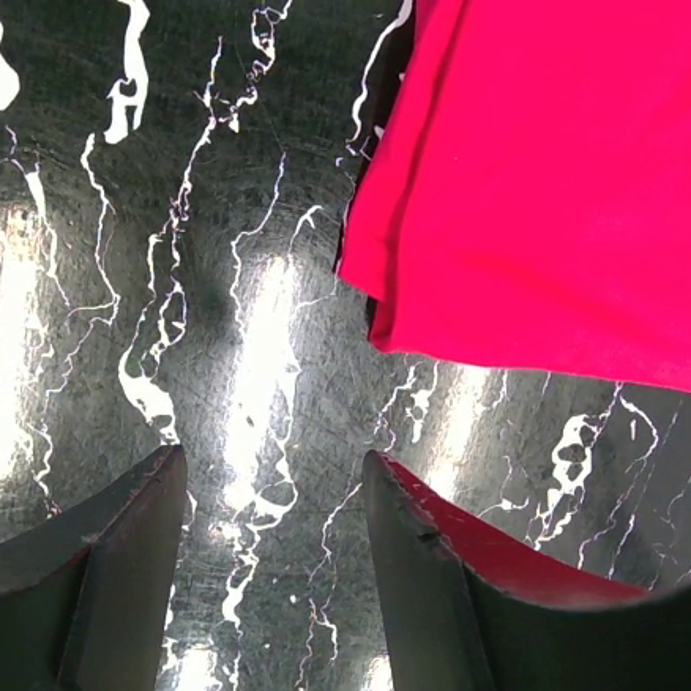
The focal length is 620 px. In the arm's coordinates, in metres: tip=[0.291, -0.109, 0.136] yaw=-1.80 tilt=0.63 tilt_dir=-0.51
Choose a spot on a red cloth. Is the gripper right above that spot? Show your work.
Red cloth: at (568, 205)
Spot straight below the gripper: (220, 353)
Gap right in the picture ≈ 0.149 m
Gap up in the picture ≈ 0.065 m
Picture right, in the arm's axes = (cos(yaw), sin(yaw)) = (cos(-1.80), sin(-1.80)) = (-0.227, -0.974)
Picture up, in the arm's axes = (-sin(yaw), cos(yaw)) = (0.974, -0.227)
Move = gap right × picture right + gap up × picture up = 0.149 × (-0.227, -0.974) + 0.065 × (0.974, -0.227) = (0.029, -0.160) m
Goal = tip + move = (0.291, -0.109) + (0.029, -0.160) = (0.320, -0.269) m
Distance to move = √(0.029² + (-0.160)²) = 0.163 m
Lined up (within 0.02 m)? 0.163 ≥ 0.02, so no
